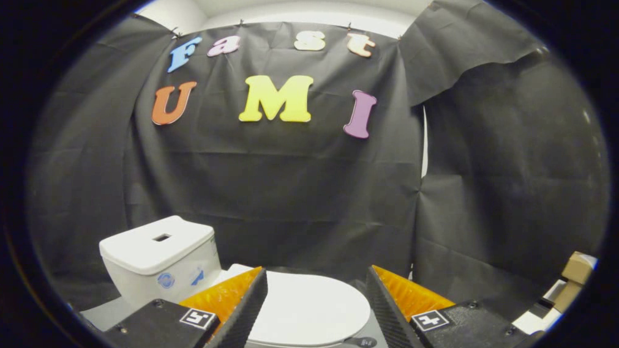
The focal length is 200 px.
**Give me the depth of the point at 376,53. A rough figure will do.**
Maybe 39 inches.

**Not the pixel distance, the real one: how far is the point at 186,179 from the point at 377,190? A rough figure will do.**
Roughly 45 inches in a straight line.

**For the log: distance between the point at 471,111 and the point at 357,92? A rough figure will do.**
About 25 inches apart.

**Find the distance between the point at 377,190 and the camera. A rough figure will do.**
Estimated at 42 inches.

**Is the point at 286,272 nearer the camera than the point at 482,221, or is it the reverse?**
That's the point at 482,221.

**depth from camera for the point at 357,92
A rough figure will do.**
I'd estimate 40 inches.

**Which is nearest the camera out of the point at 186,179 and the point at 471,111?**
The point at 471,111 sits closer.

